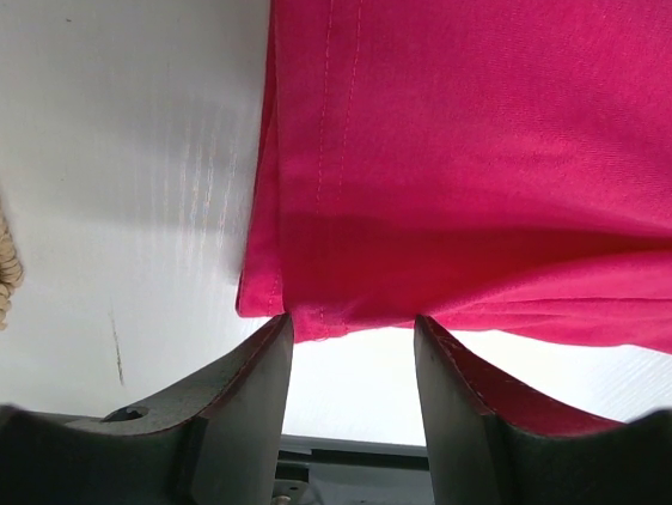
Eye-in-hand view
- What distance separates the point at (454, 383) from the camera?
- Close to 8.8 cm.
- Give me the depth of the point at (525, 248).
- I'd estimate 16.0 cm.
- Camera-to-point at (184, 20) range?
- 12.4 cm, roughly.
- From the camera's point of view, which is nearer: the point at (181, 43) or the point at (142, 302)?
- The point at (181, 43), by the look of it.
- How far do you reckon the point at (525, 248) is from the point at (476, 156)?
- I get 4.4 cm.
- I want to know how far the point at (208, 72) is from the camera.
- Maybe 13.3 cm.
